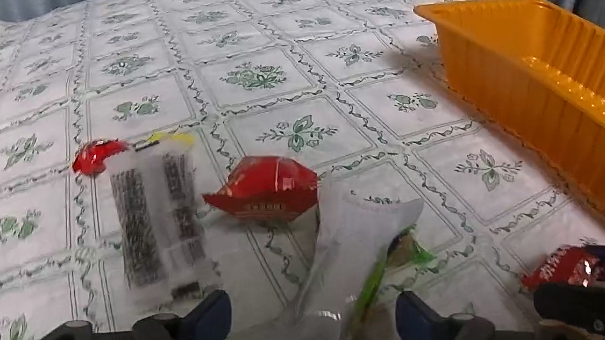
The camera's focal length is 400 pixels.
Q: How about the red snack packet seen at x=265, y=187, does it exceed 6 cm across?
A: no
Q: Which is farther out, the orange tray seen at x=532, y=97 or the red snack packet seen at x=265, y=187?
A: orange tray
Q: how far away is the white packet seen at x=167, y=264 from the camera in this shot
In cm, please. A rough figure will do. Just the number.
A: 17
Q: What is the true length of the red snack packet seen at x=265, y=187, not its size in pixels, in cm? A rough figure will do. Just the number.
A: 4
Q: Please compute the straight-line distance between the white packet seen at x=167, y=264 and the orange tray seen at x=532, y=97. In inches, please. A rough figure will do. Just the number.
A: 9
